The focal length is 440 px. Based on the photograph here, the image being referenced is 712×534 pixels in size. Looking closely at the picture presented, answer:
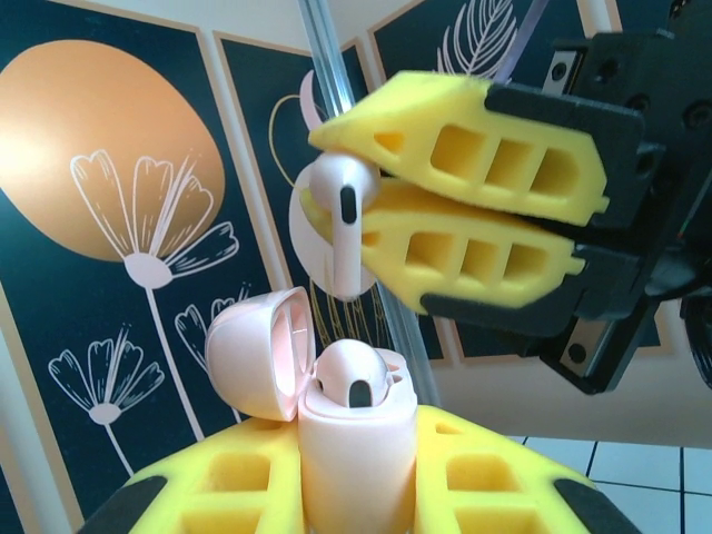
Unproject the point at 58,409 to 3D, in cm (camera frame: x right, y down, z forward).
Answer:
(-28.5, 13.6, 42.0)

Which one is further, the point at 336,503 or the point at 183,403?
the point at 183,403

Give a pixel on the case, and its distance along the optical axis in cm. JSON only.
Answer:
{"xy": [354, 445], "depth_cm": 6.9}

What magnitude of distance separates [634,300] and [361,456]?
8.9cm

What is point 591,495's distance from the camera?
0.207ft

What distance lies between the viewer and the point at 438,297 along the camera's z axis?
107 millimetres

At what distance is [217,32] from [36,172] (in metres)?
0.35

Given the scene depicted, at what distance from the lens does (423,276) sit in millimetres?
104

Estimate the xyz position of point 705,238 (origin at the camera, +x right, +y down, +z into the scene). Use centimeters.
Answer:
(10.4, -0.9, 12.8)

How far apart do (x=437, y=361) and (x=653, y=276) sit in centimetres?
74.8

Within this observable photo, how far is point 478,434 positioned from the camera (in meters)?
0.08

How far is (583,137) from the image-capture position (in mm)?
94

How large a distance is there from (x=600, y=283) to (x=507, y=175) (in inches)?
1.47

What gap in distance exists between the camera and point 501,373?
0.78m

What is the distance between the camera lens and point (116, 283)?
0.48 meters

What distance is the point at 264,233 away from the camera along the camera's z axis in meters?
0.66

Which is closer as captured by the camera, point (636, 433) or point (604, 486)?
point (604, 486)

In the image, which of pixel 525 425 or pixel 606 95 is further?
pixel 525 425

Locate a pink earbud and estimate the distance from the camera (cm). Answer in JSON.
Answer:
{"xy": [343, 217], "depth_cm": 8.9}
